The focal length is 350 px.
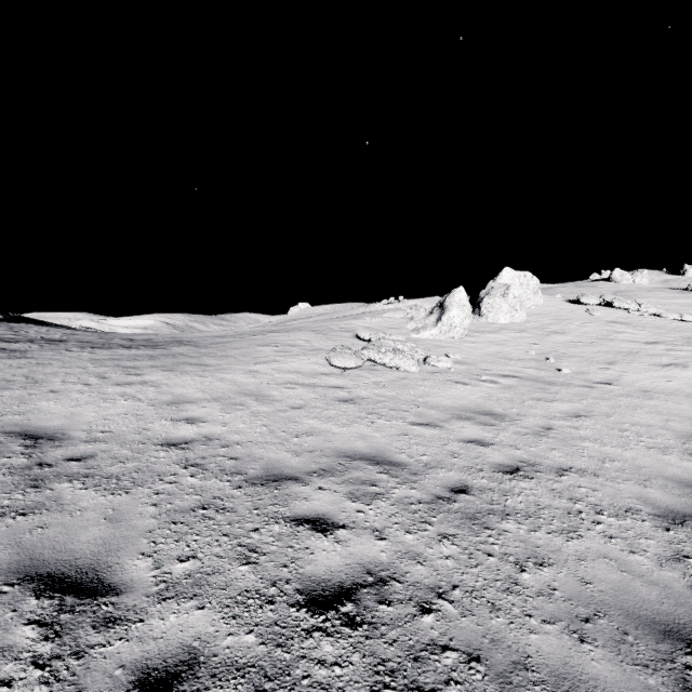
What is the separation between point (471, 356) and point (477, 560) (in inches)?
440

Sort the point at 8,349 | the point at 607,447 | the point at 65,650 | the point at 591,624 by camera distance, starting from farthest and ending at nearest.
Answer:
the point at 8,349 → the point at 607,447 → the point at 591,624 → the point at 65,650

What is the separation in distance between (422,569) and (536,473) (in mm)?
3432

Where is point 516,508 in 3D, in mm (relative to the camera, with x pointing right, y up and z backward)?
(2409, -2302, -4895)

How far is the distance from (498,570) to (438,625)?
110 centimetres

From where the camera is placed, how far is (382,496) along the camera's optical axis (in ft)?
16.0

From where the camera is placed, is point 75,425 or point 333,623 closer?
point 333,623

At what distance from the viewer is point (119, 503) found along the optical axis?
4289 mm

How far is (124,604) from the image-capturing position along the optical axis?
293cm

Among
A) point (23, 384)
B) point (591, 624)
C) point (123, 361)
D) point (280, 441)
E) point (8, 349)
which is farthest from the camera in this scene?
point (8, 349)

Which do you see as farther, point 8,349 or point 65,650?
point 8,349

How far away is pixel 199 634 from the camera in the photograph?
2746 millimetres

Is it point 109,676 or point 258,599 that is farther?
point 258,599

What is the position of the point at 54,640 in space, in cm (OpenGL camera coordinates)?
(-219, -221, -260)

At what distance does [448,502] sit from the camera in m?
4.90

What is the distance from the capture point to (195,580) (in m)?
3.24

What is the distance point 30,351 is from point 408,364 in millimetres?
14354

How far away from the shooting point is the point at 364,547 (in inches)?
152

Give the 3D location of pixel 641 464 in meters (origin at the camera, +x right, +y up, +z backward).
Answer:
(5.66, -2.27, -6.62)

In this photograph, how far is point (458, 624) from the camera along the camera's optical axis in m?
3.03

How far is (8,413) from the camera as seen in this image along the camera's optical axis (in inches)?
273

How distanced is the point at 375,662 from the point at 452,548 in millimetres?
1669

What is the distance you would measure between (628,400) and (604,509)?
6690mm
